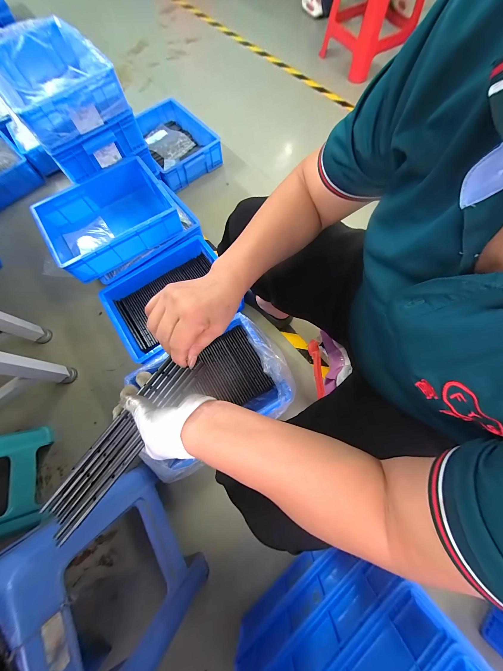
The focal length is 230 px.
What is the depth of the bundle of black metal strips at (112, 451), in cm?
28.2
